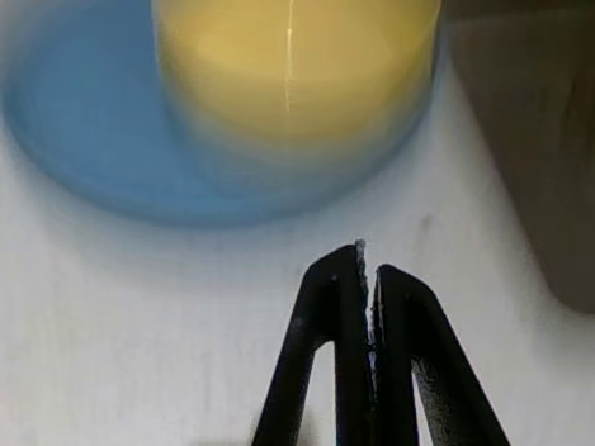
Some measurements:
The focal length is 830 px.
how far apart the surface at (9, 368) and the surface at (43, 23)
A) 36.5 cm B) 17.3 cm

B

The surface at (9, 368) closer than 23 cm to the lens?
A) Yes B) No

B

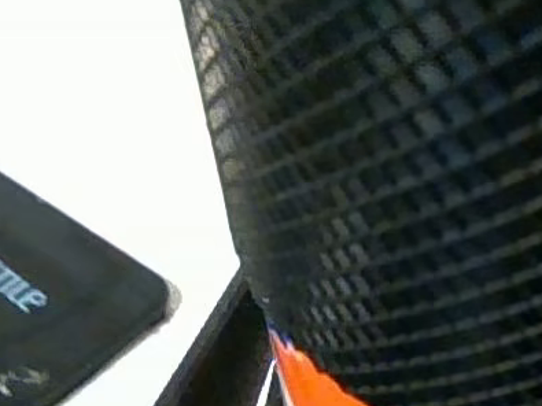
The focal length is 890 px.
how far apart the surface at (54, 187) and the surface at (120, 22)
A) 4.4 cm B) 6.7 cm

B

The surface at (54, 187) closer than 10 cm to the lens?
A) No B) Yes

A

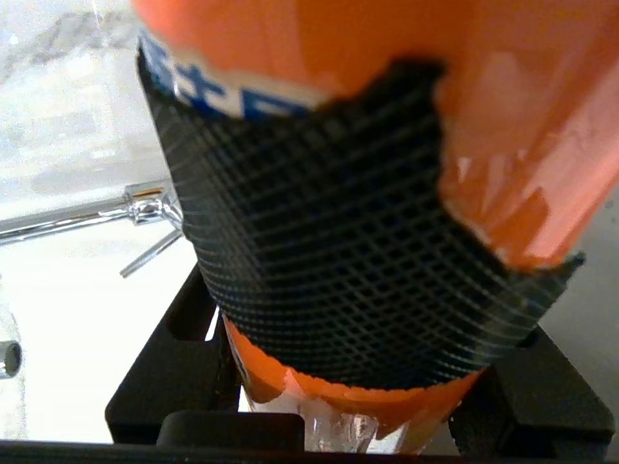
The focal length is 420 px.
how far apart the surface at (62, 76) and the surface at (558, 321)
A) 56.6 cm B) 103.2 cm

A

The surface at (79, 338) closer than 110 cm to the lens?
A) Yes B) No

A

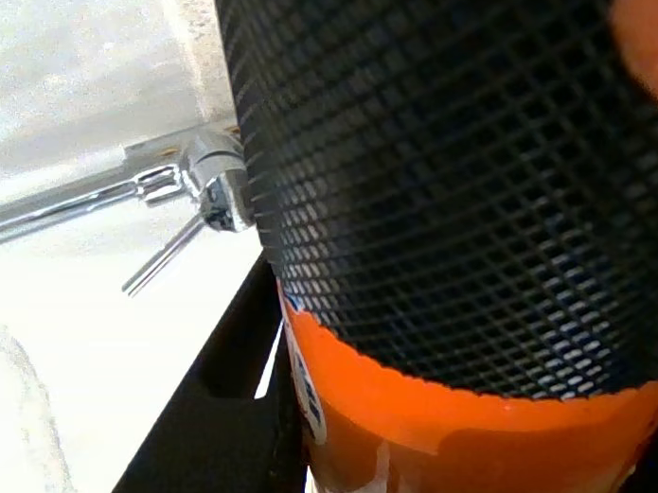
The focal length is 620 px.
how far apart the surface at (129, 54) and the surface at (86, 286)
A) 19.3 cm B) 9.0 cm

A

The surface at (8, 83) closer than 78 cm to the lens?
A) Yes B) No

A

